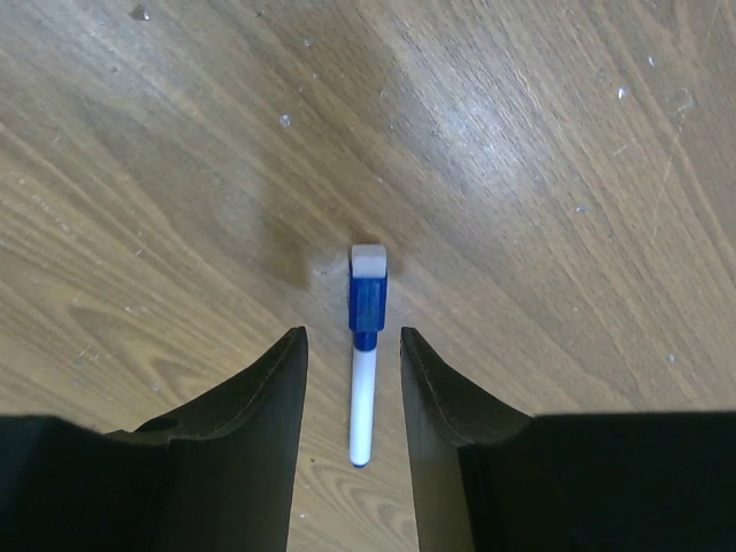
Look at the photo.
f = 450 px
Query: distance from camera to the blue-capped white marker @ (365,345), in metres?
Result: 0.168 metres
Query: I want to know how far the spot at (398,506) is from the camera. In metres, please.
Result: 0.238 metres
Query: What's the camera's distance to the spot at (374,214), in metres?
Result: 0.154 metres
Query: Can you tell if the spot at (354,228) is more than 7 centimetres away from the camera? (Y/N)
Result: Y
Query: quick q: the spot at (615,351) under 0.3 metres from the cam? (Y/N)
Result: Y
